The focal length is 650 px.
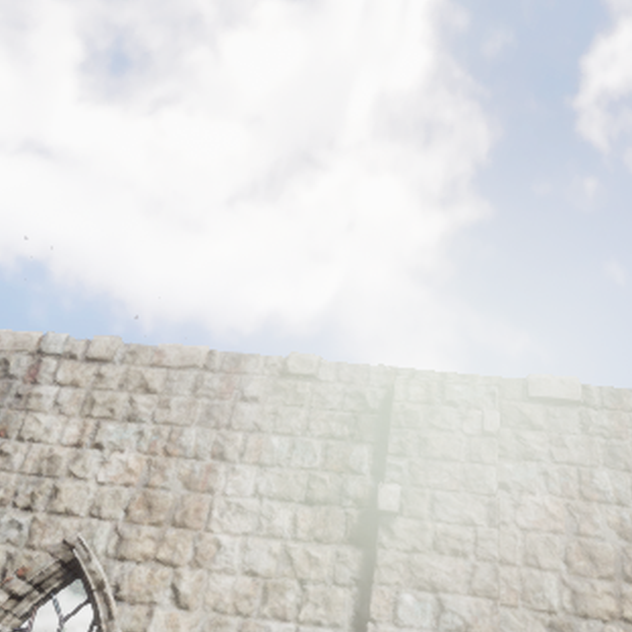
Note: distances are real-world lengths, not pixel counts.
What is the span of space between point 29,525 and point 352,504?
3786 mm

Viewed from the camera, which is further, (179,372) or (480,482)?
(179,372)

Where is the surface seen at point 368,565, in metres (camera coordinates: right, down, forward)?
(0.60, 2.72, 7.16)

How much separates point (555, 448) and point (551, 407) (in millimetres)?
573

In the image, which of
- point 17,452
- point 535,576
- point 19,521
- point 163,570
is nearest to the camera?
point 535,576

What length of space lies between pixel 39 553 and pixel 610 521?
21.1 feet

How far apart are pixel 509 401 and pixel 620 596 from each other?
8.15ft

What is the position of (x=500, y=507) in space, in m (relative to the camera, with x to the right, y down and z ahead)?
(2.13, 2.19, 7.37)

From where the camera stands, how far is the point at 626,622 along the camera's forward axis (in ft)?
21.4

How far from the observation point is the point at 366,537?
734 centimetres

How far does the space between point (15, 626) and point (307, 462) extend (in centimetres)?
366

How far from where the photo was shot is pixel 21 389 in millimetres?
9146

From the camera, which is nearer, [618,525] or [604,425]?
[618,525]

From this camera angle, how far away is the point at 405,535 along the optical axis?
23.2 feet

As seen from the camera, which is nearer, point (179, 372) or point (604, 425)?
point (604, 425)

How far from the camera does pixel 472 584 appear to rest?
6.67m

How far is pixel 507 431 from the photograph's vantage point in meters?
7.97

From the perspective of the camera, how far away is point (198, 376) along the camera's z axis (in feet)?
29.2

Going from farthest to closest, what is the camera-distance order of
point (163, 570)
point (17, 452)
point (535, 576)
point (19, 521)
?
1. point (17, 452)
2. point (19, 521)
3. point (163, 570)
4. point (535, 576)

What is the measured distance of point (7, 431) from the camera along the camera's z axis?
8.76 m

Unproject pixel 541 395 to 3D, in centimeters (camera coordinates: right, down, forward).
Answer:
(290, 103, 815)

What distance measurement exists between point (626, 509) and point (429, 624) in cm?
263

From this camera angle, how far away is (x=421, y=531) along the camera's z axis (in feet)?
23.2
